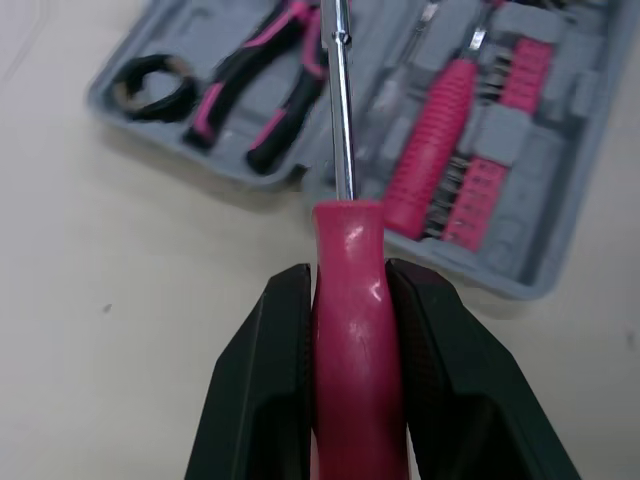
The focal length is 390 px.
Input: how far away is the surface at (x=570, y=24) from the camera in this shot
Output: 22.7 centimeters
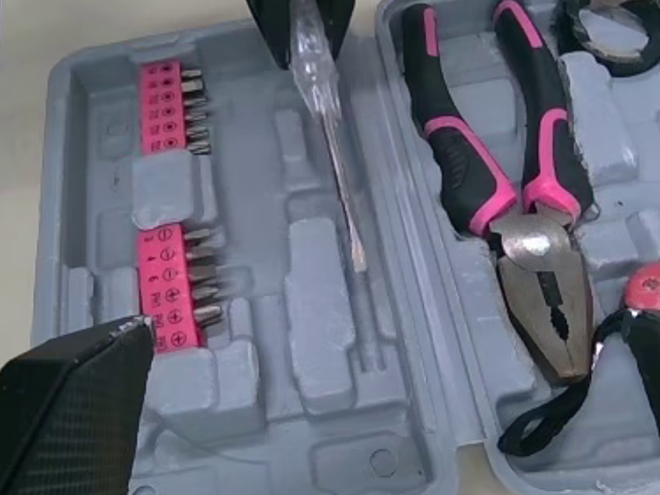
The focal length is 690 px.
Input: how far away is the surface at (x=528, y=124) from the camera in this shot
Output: 24.0 centimeters
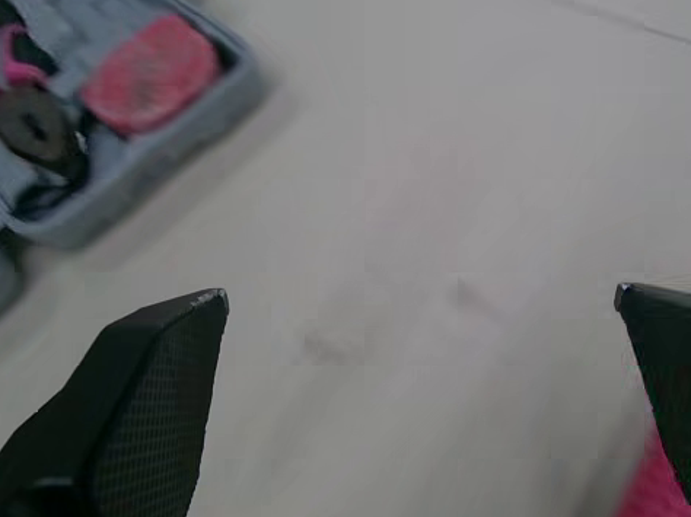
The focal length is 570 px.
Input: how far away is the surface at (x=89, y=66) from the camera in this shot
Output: 26.2 centimeters
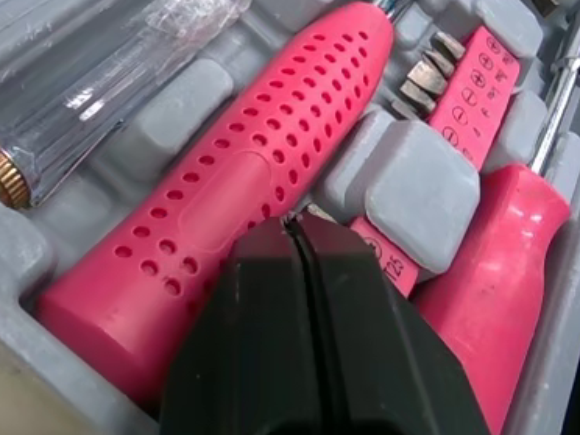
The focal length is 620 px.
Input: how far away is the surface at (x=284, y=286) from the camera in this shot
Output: 7.4 centimeters
